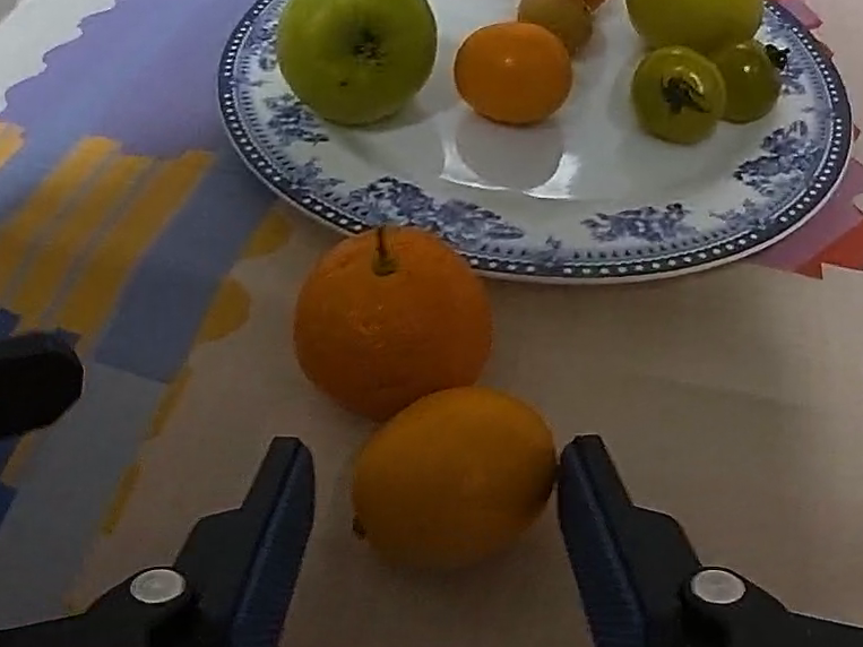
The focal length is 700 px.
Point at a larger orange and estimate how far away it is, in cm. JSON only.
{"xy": [390, 317], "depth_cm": 12.9}
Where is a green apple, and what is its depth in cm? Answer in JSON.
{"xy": [353, 36], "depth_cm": 18.8}
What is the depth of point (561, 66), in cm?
19.8
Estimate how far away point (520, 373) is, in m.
0.157
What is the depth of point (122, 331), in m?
0.166
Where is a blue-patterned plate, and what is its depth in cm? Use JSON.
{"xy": [579, 195], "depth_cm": 19.0}
